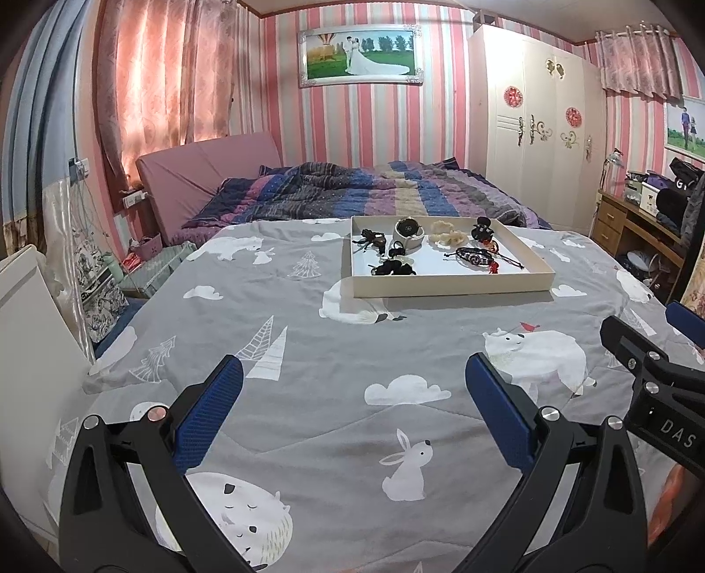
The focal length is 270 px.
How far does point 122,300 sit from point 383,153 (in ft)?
9.293

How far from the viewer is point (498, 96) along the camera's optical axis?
5.950ft

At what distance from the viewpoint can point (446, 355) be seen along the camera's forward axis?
274 mm

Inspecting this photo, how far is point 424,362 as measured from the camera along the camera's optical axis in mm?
269

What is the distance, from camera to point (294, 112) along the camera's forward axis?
263.3cm

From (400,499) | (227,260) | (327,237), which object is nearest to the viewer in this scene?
(400,499)

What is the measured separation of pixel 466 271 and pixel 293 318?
0.914 feet

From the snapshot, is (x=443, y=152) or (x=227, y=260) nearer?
(x=227, y=260)

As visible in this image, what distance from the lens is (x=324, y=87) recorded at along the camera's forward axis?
2.451m

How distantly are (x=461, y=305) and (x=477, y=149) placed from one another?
2.700m

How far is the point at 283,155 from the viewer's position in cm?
292.4

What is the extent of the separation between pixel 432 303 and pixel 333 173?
1.784m

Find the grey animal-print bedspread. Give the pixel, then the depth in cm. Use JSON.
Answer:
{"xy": [308, 334], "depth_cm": 30.9}

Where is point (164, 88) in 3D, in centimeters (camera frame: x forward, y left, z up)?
(106.5, 118.0, 120.7)

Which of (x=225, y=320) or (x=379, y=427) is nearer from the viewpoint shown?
(x=379, y=427)

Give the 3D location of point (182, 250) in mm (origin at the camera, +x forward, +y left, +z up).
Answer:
(1247, 907, 163)

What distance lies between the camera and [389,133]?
268.8 cm

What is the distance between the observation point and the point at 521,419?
0.208 ft
